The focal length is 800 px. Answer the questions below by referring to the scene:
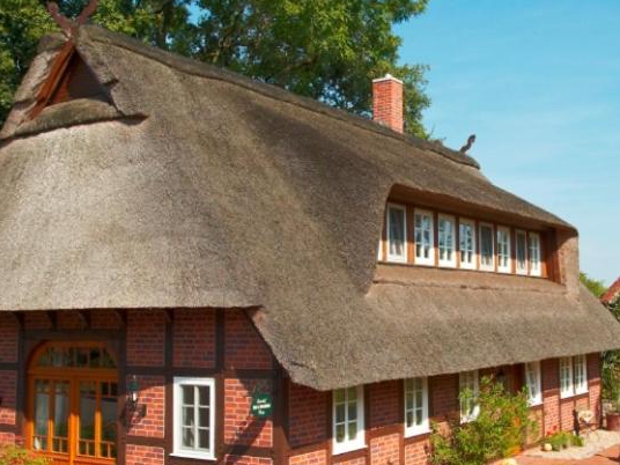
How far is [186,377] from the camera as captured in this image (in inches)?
480

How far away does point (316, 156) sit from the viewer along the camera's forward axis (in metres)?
14.9

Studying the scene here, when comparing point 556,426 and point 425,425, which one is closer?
point 425,425

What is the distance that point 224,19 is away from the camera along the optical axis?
107ft

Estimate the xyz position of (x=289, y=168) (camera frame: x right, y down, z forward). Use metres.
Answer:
(-0.34, -1.15, 14.46)

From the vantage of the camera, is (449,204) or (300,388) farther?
(449,204)

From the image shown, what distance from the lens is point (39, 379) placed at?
1472 centimetres

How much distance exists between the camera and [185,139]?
13.4 meters

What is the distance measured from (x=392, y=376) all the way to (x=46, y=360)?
645cm

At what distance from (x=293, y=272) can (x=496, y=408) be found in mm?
5404

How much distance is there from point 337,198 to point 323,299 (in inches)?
98.7

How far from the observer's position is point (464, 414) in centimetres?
1551

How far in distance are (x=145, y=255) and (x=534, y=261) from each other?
1275 cm

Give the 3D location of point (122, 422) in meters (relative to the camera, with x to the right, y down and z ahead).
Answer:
(-2.92, 2.99, 12.97)

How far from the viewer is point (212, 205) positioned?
12.3 metres

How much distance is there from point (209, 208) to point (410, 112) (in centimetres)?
2348

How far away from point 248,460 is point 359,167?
228 inches

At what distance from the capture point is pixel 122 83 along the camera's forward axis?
13.9m

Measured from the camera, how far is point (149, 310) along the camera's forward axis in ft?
41.8

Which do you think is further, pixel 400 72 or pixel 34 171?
pixel 400 72

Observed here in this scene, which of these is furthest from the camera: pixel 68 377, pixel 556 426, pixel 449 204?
pixel 556 426

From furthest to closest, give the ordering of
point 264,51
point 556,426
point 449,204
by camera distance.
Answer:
point 264,51 > point 556,426 > point 449,204

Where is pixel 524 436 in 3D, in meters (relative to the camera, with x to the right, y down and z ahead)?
(4.97, 4.74, 18.06)
